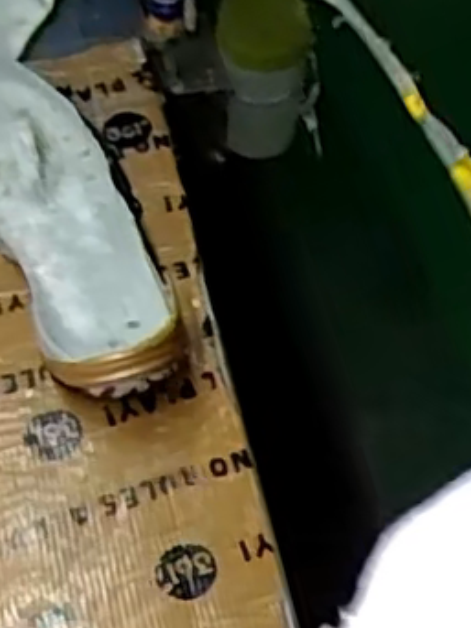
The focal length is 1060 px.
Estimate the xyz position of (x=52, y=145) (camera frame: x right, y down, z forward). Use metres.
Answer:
(-0.120, -0.109, 0.724)

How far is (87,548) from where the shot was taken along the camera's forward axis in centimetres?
59.0

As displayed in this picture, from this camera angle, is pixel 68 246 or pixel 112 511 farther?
pixel 68 246

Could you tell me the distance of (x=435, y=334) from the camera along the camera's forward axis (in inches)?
65.64

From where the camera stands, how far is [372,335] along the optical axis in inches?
64.50

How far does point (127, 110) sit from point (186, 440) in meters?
0.273

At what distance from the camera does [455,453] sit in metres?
1.740

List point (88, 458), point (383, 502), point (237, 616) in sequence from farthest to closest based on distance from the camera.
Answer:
point (383, 502) > point (88, 458) > point (237, 616)

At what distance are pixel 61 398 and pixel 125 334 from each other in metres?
0.054

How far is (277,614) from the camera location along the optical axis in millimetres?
566

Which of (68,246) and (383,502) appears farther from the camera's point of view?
(383,502)

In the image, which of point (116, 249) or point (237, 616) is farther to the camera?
point (116, 249)

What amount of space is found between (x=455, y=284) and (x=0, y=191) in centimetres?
105.4

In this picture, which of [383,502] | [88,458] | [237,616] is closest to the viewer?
[237,616]

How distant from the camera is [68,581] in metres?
0.579

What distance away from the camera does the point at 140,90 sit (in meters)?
0.797

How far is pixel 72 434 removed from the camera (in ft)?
2.074

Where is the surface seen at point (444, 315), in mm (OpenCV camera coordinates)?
(326, 3, 1649)

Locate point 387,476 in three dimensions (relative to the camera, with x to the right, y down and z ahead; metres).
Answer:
(0.249, 0.266, 1.705)

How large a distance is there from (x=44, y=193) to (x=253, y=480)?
230 mm

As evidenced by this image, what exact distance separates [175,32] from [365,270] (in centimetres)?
79.4

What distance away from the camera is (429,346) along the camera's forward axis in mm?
1677

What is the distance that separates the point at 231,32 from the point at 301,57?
0.060 metres
